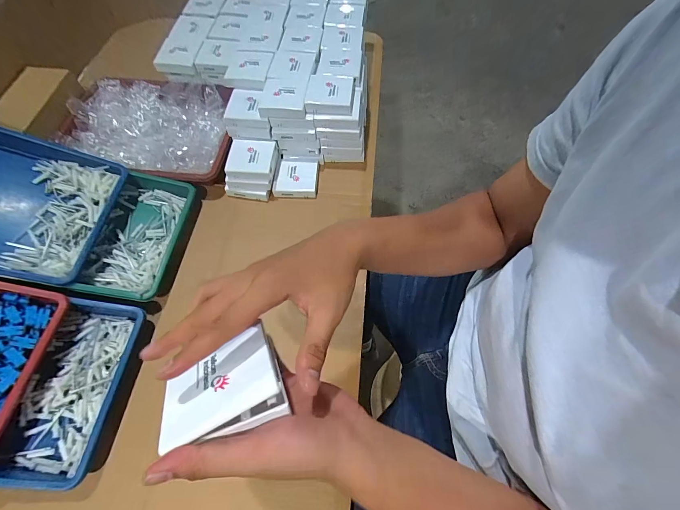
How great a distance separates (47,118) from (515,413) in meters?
0.91

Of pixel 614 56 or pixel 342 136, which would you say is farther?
pixel 342 136

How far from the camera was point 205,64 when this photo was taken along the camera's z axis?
670mm

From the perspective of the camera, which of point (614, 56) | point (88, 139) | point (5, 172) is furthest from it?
point (88, 139)

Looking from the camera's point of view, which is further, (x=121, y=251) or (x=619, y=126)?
(x=121, y=251)

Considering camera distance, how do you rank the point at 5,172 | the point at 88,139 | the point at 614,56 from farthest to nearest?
the point at 88,139, the point at 5,172, the point at 614,56

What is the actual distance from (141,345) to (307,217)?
1.164 ft

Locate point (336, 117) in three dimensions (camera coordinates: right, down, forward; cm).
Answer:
(-0.7, -25.9, 59.4)

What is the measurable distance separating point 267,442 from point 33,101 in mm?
820

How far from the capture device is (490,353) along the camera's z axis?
1.132 feet

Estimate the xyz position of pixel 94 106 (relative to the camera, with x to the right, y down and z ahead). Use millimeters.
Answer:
(-528, -320, 680)

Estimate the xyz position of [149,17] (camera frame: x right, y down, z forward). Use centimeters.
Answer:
(-52.3, -65.0, 86.2)

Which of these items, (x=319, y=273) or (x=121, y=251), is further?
(x=121, y=251)

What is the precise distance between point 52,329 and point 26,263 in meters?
0.12

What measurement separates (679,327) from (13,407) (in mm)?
689

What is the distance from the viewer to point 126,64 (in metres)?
0.92

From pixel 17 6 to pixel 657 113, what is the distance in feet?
4.72

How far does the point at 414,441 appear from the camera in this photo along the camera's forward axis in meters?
0.28

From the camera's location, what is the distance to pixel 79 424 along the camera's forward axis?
44.7cm

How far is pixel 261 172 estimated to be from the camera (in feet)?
1.96

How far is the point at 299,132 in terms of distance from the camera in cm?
61.1

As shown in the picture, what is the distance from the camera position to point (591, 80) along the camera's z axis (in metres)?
0.26

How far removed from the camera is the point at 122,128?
0.67m
